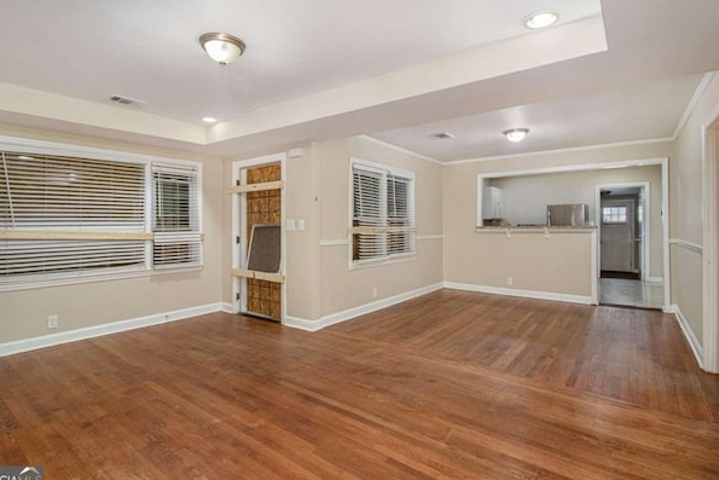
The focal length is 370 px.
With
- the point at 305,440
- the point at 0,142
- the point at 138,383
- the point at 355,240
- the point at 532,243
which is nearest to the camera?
the point at 305,440

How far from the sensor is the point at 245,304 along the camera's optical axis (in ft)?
17.8

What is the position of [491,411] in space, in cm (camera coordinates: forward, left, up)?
(259, -90, -118)

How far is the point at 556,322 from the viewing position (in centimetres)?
495

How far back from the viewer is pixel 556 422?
246 centimetres

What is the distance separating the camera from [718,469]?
1991mm

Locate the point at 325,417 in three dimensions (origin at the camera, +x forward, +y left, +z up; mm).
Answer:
(2495, 228, -1183)

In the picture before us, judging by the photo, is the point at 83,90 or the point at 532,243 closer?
the point at 83,90

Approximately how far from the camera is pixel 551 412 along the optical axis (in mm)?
2581

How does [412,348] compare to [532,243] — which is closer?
[412,348]

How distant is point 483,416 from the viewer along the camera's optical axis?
2.53 m

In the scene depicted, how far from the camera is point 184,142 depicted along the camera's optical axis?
4545 mm

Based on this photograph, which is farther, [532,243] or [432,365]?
[532,243]

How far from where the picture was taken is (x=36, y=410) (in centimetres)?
257

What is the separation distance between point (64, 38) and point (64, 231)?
2.28m

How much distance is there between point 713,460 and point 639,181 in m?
7.18

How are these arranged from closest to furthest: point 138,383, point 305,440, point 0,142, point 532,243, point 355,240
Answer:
point 305,440
point 138,383
point 0,142
point 355,240
point 532,243

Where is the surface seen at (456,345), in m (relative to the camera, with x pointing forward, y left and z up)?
(4.02, -1.03, -1.12)

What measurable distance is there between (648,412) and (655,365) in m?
1.13

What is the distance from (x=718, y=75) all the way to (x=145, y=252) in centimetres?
587

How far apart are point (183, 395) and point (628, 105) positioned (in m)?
5.03

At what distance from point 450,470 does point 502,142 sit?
15.8 feet

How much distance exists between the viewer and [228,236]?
5445 millimetres
